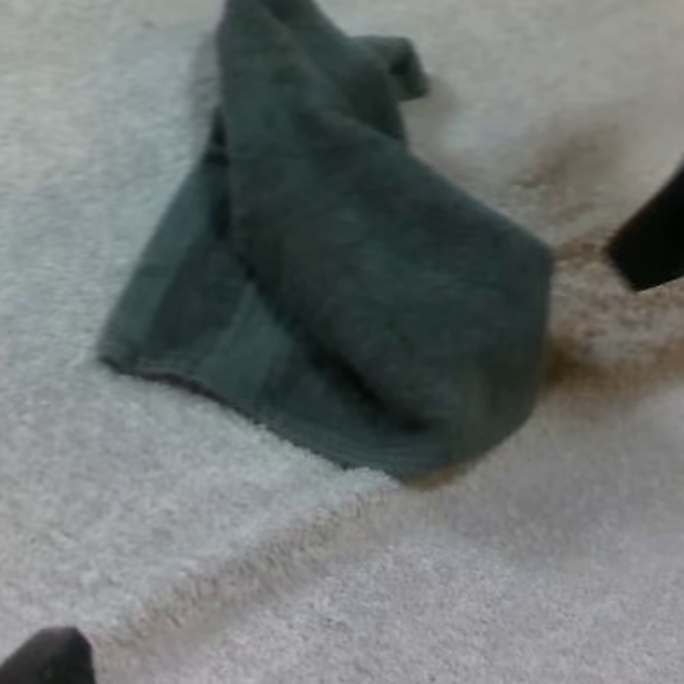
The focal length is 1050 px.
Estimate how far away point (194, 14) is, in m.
0.499
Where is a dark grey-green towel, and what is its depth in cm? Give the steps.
Pixel: (319, 286)
Edges: (188, 175), (545, 304)
Size in pixels = sqrt((545 - 188)^2 + (304 - 175)^2) = 380 px
Real size ≈ 15.6 cm
Distance = focal length * real size / size in pixels = 1050 * 15.6 / 380 = 43.1 cm
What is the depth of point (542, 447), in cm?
41.5
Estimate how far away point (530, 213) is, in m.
0.490
